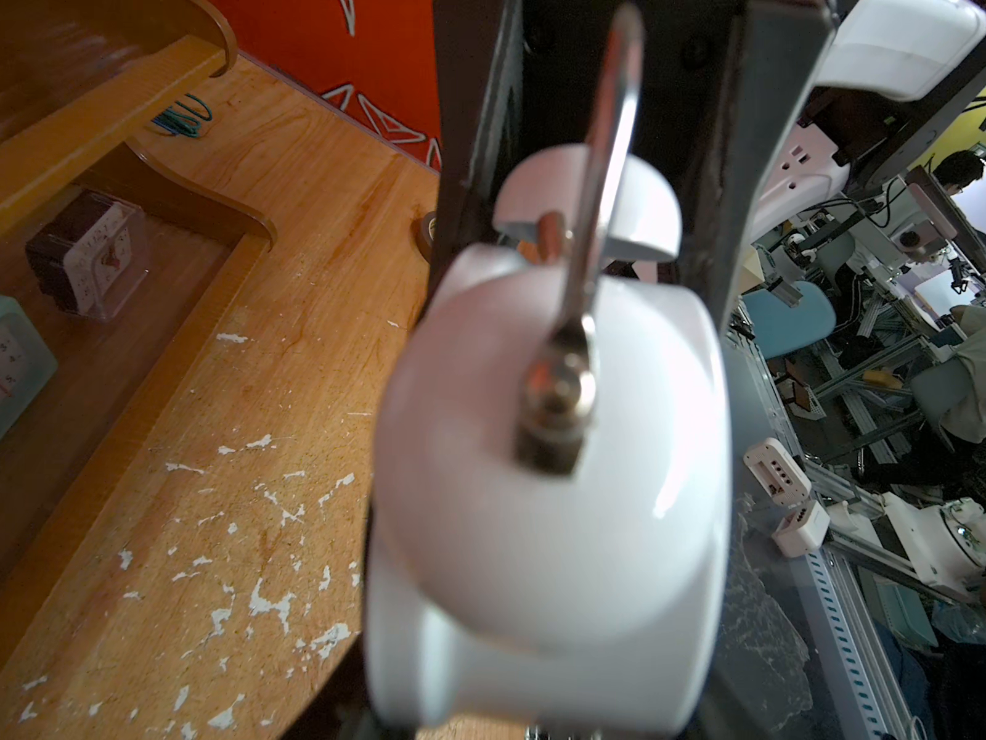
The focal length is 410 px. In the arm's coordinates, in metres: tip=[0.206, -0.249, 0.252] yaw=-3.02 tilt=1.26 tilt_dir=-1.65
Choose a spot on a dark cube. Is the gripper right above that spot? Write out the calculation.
Dark cube: at (90, 259)
Spot straight below the gripper: (524, 592)
Gap right in the image ≈ -0.203 m
Gap up in the image ≈ 0.181 m
Image right, in the arm's axes = (cos(yaw), sin(yaw)) = (cos(-3.02), sin(-3.02)) = (-0.993, -0.121)
Image up, in the arm's axes = (-sin(yaw), cos(yaw)) = (0.121, -0.993)
Move = gap right · image right + gap up · image up = -0.203 · (-0.993, -0.121) + 0.181 · (0.121, -0.993) = (0.223, -0.155) m
New position = tip + move = (0.206, -0.249) + (0.223, -0.155) = (0.429, -0.404) m
Length of the move = √(0.223² + (-0.155)²) = 0.272 m
Lined up (within 0.02 m)? 0.272 ≥ 0.02, so no
